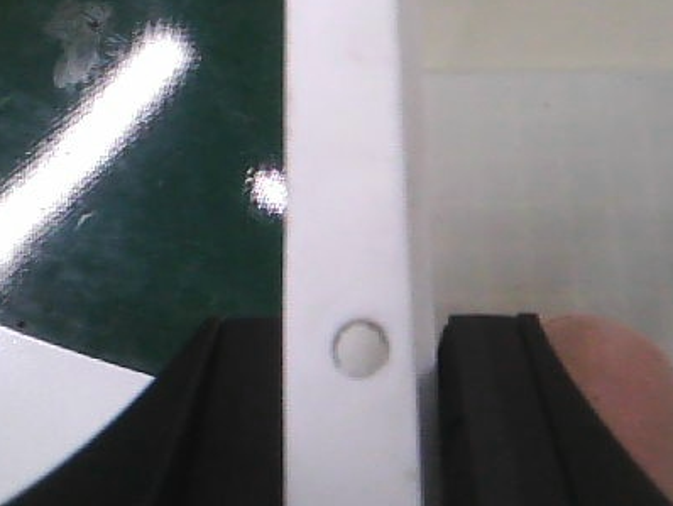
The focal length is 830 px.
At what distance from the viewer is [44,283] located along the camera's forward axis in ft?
1.294

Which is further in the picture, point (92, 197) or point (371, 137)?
point (92, 197)

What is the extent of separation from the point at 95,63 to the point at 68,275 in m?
0.119

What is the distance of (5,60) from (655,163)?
0.330 m

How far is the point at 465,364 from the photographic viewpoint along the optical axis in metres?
0.094

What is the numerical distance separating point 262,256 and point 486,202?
0.396ft

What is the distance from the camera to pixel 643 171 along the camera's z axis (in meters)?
0.337

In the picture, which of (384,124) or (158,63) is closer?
(384,124)

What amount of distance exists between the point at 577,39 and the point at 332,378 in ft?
0.892

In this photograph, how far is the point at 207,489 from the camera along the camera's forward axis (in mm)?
83

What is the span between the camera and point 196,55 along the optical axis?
0.443m

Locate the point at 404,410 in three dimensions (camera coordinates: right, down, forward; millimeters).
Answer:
(7, 15, 85)

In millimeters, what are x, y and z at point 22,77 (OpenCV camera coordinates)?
(-164, -92, 438)

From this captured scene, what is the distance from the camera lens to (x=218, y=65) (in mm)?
442

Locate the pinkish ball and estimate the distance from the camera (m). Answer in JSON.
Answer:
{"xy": [626, 418], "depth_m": 0.250}

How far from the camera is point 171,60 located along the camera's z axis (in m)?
0.442

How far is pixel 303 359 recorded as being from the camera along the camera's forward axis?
86 millimetres
